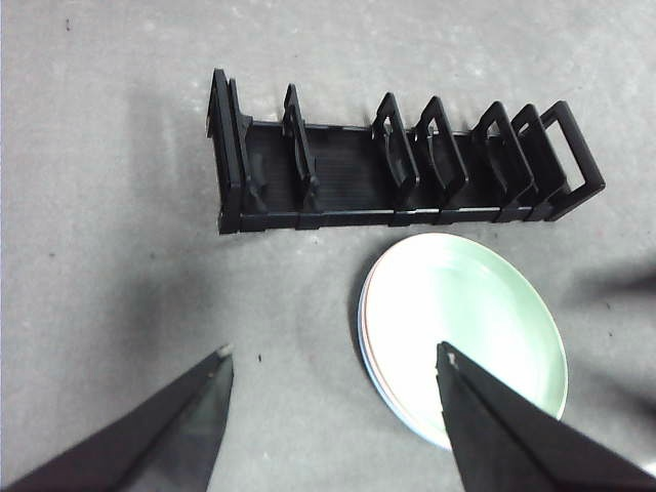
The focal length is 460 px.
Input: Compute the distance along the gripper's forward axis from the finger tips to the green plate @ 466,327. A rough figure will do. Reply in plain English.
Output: Close to 30cm.
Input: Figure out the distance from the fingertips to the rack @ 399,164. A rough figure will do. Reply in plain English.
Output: Distance is 37cm.
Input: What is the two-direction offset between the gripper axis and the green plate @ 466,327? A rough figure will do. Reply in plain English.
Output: Go 13cm right and 16cm down.
